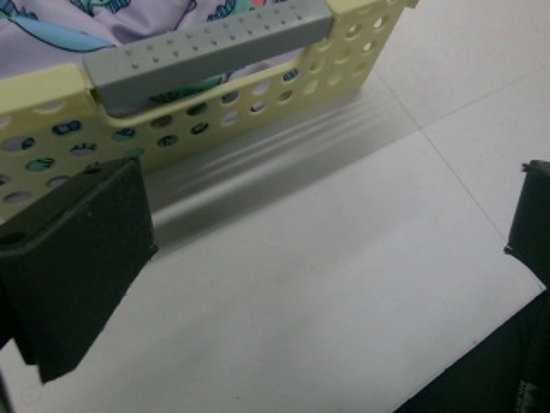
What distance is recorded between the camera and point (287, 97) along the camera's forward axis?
0.18 m

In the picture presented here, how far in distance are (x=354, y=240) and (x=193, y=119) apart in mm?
93

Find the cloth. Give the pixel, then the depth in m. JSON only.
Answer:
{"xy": [19, 26], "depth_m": 0.130}

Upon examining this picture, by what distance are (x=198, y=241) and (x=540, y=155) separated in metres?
0.20

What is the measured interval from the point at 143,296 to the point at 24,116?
82 mm

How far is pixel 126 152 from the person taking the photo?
16.0 centimetres

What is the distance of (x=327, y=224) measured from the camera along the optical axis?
0.18 metres

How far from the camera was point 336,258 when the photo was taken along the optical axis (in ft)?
0.58

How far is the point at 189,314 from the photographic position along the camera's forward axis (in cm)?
16.2

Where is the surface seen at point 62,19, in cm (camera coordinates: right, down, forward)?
(-8.0, -7.0, 14.7)

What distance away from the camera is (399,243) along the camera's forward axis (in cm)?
18.2

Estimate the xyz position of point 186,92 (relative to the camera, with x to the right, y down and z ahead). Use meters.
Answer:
(-0.033, -0.043, 0.143)

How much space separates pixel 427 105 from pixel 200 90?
140mm

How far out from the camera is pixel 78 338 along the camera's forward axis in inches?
2.73

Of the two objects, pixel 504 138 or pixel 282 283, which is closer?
pixel 282 283

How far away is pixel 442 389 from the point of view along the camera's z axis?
157 millimetres

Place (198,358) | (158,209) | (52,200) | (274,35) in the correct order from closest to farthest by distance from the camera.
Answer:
(52,200) < (274,35) < (198,358) < (158,209)

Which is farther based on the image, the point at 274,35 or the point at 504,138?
the point at 504,138
